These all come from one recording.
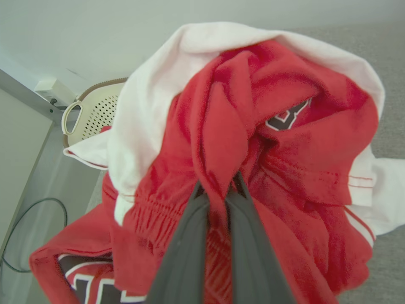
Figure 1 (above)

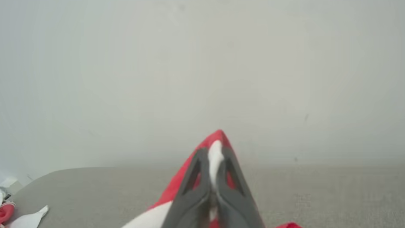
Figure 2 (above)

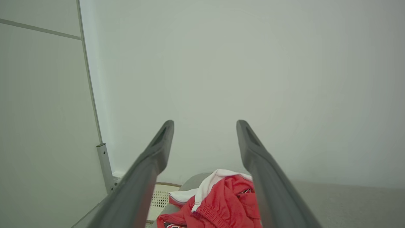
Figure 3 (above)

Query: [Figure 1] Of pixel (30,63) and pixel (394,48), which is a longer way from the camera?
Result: Looks like pixel (30,63).
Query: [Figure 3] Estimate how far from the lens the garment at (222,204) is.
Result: Roughly 27.8 cm from the viewpoint.
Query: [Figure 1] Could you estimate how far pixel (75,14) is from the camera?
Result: It's 40.2 cm away.
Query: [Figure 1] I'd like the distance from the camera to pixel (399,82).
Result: Its depth is about 17.5 cm.
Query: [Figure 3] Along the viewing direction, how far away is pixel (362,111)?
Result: It's roughly 48.3 cm from the lens.
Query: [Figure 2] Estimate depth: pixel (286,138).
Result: 45.4 cm from the camera.
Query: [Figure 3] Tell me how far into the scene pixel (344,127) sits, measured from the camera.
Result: Its depth is about 50.7 cm.
